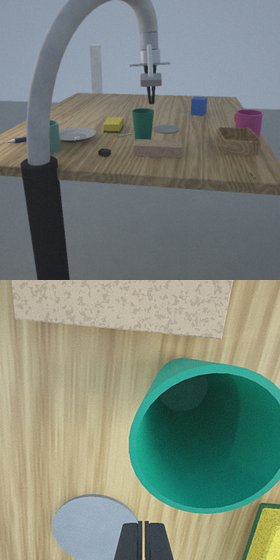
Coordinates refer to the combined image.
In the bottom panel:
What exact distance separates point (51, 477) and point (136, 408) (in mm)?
111

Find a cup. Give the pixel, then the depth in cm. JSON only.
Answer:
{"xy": [211, 436], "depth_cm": 15.1}

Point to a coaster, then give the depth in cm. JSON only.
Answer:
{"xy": [91, 526], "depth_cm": 24.9}

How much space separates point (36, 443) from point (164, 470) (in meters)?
0.149

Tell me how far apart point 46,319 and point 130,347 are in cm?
6.3

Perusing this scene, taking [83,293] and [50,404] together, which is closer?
[83,293]

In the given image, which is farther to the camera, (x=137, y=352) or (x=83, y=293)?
(x=137, y=352)

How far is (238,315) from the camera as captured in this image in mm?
173

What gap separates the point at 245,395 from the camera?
0.118 metres

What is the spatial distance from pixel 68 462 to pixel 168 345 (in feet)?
0.458

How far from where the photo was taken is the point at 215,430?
153 mm

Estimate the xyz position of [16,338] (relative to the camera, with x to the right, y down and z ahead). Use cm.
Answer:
(-9.7, -6.4, 18.9)

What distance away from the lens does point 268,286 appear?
165 mm

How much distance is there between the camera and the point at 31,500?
9.68 inches

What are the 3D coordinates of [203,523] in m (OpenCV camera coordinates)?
(0.065, 0.106, 0.244)

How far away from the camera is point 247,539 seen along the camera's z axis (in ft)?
0.813

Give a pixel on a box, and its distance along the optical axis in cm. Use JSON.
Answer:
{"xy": [128, 304], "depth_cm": 14.5}

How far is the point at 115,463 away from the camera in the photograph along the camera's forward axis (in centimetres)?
22.4

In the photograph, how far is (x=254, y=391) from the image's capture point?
0.101 metres
